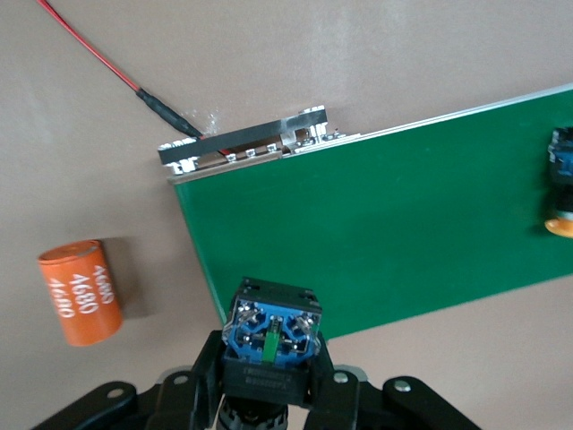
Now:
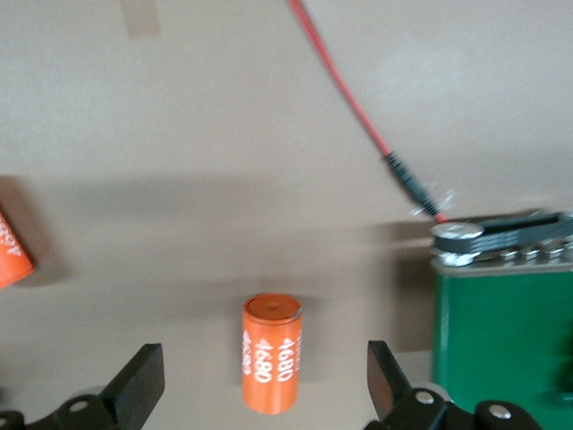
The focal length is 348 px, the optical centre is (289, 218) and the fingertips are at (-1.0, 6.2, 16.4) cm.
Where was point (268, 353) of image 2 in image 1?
[63, 290]
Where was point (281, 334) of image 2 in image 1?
[69, 270]
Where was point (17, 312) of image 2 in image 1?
out of view
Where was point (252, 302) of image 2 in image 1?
[51, 250]
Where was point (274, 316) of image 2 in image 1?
[60, 256]
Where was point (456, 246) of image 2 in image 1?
[170, 156]
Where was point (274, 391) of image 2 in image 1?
[82, 324]
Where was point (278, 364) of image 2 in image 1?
[75, 298]
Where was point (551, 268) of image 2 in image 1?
[264, 158]
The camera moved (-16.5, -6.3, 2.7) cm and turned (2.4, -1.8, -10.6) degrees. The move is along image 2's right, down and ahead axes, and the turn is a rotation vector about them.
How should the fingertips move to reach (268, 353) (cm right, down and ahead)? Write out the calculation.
In image 1: (63, 290)
Lens distortion: small
Corrected for the turn = (63, 290) rotated by (-2.4, 1.8, 10.6) degrees = (66, 262)
Shift in x = 66 − 268 = -202 px
Pixels from centre = 66 − 289 = -223 px
Depth = (focal length × move right − pixels from centre × move ahead) ÷ shift = (348 × (-16.5) − (-223) × 2.7) ÷ (-202) = (-5742 − (-602.1)) ÷ (-202) = -5139.9 ÷ (-202) = 25.4 cm
Right of the camera = (x − centre x) × depth ÷ focal length = (268 − 289) × 25.4 ÷ 348 = -1.5 cm
Down from the camera = (y − centre y) × depth ÷ focal length = (353 − 218) × 25.4 ÷ 348 = 9.9 cm
From the fingertips = (right, down, depth) − fingertips = (-1.5, 9.9, 25.4) − (-1.0, 6.2, 16.4) = (-0.5, 3.7, 9.0) cm
Between the fingers? no
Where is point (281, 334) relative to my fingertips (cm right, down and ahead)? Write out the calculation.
In image 1: (69, 270)
Lens distortion: small
Corrected for the turn = (69, 270) rotated by (-2.4, 1.8, 10.6) degrees = (76, 244)
Shift in x = 76 − 281 = -205 px
Pixels from centre = 76 − 289 = -213 px
Depth = (focal length × move right − pixels from centre × move ahead) ÷ shift = (348 × (-16.5) − (-213) × 2.7) ÷ (-205) = (-5742 − (-575.1)) ÷ (-205) = -5166.9 ÷ (-205) = 25.2 cm
Right of the camera = (x − centre x) × depth ÷ focal length = (281 − 289) × 25.2 ÷ 348 = -0.6 cm
Down from the camera = (y − centre y) × depth ÷ focal length = (334 − 218) × 25.2 ÷ 348 = 8.4 cm
From the fingertips = (right, down, depth) − fingertips = (-0.6, 8.4, 25.2) − (-1.0, 6.2, 16.4) = (0.4, 2.2, 8.8) cm
Between the fingers? no
